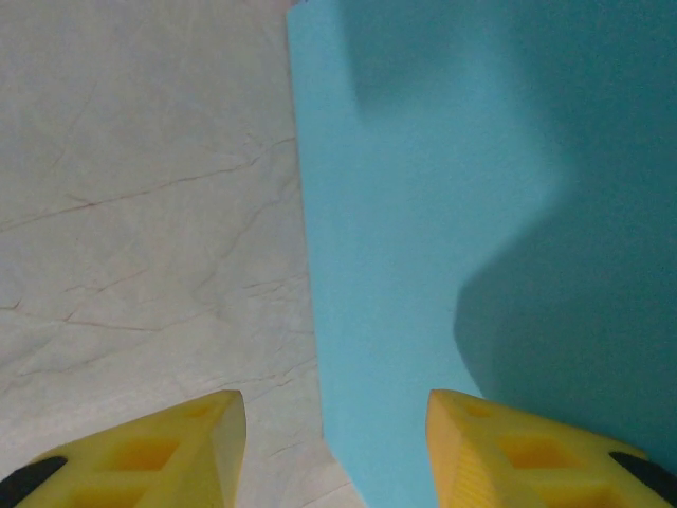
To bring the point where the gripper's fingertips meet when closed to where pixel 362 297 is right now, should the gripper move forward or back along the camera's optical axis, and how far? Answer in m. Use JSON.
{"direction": "forward", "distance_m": 0.052}

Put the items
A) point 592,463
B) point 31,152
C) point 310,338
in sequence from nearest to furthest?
point 592,463
point 31,152
point 310,338

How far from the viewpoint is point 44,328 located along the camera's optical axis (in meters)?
0.134

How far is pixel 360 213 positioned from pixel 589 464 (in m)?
0.091

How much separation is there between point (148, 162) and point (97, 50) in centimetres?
3.7

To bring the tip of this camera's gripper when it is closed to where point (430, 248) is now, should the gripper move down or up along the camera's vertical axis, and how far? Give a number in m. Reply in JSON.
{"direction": "up", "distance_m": 0.037}

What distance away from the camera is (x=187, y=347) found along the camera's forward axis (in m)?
0.163

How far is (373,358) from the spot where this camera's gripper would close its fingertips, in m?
0.052

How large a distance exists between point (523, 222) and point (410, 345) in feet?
0.180

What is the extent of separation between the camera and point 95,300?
5.58 inches

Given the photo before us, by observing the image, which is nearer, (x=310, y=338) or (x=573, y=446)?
(x=573, y=446)

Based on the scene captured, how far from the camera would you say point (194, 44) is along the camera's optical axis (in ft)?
0.477

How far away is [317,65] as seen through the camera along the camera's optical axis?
0.142m

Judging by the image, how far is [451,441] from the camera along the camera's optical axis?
0.076 metres

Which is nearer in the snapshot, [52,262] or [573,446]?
[573,446]

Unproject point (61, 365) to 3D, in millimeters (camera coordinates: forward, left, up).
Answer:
(139, 91, -37)

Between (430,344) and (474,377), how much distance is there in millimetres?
17

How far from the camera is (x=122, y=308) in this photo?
0.482 ft

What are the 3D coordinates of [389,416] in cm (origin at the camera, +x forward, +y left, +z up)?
(13.7, -1.9, -5.3)

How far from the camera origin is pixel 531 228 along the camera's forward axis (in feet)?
0.247

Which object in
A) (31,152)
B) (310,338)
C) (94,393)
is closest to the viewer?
(31,152)

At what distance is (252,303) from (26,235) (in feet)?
0.270

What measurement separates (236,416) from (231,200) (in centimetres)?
9.6

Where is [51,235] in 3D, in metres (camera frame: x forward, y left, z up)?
(0.131, 0.090, 0.006)

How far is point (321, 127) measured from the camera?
0.150 metres

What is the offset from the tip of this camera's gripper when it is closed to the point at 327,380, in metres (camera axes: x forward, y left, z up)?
(0.102, 0.003, -0.023)

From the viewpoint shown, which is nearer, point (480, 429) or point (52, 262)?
point (480, 429)
